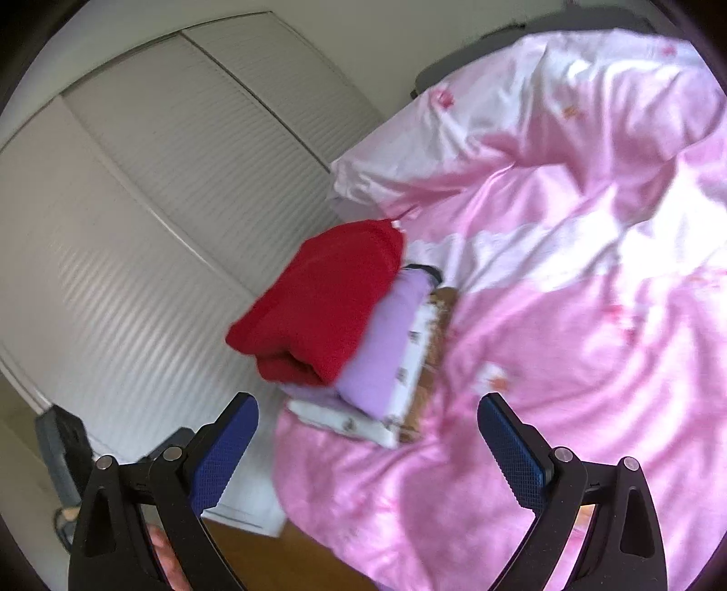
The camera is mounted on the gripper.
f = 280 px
point (422, 273) observed depth: 37.3 cm
point (577, 391) depth: 20.5 cm
closer to viewer point (311, 86) vs point (131, 266): Point (131, 266)
nearest pick (point (605, 324), point (456, 328)): Point (605, 324)
point (408, 279) camera range: 35.9 cm
